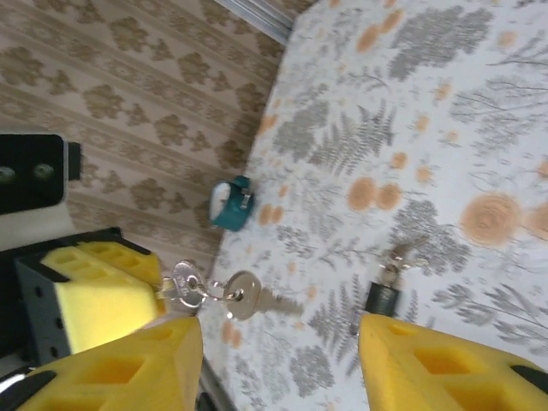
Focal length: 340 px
the small black padlock at (381, 298) range from camera - 0.303 meters
pixel (370, 102) range from camera - 0.420 meters
pixel (257, 213) range from camera - 0.592 meters
pixel (429, 114) range from camera - 0.334 meters
pixel (83, 359) range from camera - 0.070 meters
pixel (229, 59) range from camera - 0.745 meters
